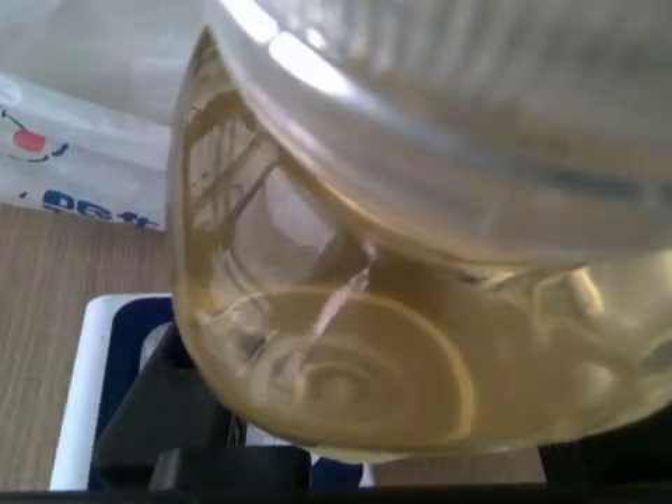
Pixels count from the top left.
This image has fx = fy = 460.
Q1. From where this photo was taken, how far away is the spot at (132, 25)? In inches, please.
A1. Close to 13.7 inches.

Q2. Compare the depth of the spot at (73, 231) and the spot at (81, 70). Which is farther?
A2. Probably the spot at (81, 70).

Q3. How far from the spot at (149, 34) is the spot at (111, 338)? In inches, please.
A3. Somewhere around 10.7 inches.

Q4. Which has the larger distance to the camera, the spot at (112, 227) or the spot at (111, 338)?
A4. the spot at (112, 227)

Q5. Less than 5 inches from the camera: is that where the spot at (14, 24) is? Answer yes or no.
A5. no

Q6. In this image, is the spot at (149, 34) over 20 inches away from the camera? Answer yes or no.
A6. no

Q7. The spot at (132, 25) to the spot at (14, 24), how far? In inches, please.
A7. Just about 3.3 inches.

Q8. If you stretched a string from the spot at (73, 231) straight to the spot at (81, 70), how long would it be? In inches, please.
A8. Close to 5.0 inches.

